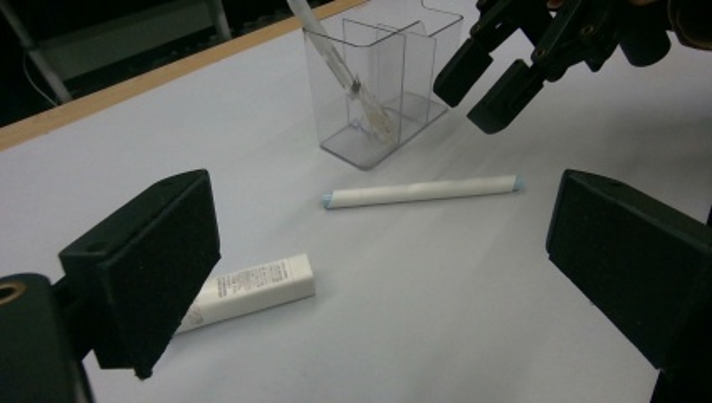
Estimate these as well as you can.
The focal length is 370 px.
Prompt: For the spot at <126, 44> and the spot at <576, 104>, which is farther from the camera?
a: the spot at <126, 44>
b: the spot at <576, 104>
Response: a

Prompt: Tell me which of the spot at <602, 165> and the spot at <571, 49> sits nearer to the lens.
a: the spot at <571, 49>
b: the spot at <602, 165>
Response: a

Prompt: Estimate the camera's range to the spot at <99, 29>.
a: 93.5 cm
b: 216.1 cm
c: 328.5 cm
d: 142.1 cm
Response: d

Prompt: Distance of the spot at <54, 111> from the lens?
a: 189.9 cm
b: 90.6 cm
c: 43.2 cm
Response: c

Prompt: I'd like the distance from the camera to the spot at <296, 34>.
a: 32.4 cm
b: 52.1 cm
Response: b

